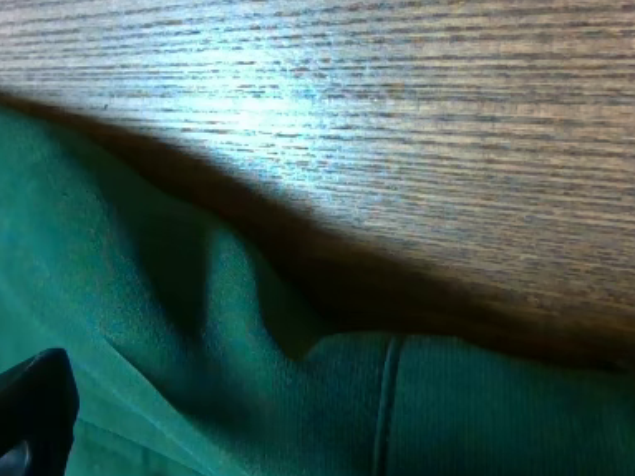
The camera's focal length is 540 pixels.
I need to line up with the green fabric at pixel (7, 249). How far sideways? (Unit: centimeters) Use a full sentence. The lateral move that lines the hand up with the green fabric is 10.1 cm to the left.
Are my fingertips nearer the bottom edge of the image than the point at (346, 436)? No.
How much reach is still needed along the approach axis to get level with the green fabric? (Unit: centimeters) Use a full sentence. Only counting the approach direction, the green fabric is forward of the fingertip plane by 6.4 cm.
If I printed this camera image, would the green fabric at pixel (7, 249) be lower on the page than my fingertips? No.
